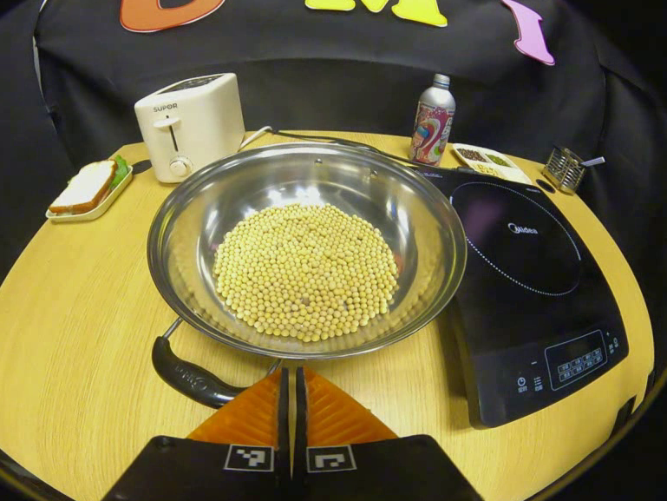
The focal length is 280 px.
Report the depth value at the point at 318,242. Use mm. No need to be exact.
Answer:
271 mm
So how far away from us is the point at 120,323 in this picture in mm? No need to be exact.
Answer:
196 mm
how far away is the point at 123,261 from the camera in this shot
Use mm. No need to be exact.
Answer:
249 mm
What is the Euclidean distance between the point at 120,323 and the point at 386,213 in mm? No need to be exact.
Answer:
298 mm
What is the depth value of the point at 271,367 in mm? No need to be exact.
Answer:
189 mm
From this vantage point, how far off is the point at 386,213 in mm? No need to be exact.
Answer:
289 mm
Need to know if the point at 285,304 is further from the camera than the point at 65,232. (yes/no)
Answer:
No
